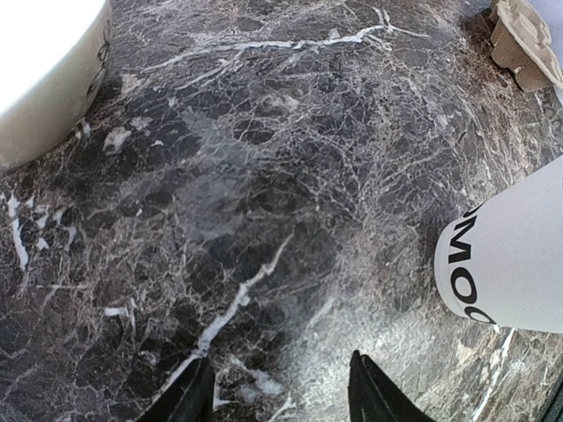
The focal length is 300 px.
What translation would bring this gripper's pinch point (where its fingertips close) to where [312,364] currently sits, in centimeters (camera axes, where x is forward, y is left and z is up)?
(3.2, -1.5, -1.5)

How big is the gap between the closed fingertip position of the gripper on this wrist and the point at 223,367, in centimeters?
3.7

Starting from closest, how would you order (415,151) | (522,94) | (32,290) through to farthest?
(32,290)
(415,151)
(522,94)

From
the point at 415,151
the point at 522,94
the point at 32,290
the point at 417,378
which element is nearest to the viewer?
the point at 32,290

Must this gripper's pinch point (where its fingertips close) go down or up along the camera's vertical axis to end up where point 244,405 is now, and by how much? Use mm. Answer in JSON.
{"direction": "down", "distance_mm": 31}

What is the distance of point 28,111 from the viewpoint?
0.239 ft

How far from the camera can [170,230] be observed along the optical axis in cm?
12.8

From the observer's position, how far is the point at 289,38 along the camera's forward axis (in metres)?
0.172

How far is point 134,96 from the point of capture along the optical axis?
0.141 metres

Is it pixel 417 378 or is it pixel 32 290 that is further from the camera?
pixel 417 378

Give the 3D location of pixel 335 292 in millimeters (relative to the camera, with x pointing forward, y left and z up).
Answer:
(135, -29, -37)

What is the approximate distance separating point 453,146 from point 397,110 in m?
0.048

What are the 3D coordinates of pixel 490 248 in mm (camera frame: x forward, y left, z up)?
(108, -94, -16)

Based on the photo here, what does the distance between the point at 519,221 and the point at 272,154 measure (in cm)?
11.7

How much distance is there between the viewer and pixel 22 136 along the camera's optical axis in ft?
0.263

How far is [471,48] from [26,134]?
0.345 m

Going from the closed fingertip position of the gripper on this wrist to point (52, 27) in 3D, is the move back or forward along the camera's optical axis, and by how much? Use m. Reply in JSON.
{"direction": "back", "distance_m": 0.021}

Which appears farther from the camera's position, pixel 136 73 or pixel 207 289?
pixel 136 73

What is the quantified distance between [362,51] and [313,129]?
83 mm

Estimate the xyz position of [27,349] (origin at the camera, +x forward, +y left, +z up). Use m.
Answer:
(0.099, 0.116, -0.065)

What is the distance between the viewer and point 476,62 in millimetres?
217

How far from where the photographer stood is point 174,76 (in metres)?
0.149

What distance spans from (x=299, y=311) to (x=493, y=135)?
20.5 cm

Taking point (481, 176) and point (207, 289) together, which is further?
point (481, 176)

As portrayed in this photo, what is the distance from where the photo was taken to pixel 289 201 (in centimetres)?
14.3

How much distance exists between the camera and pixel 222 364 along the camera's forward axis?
0.385 feet

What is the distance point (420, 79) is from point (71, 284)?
0.248m
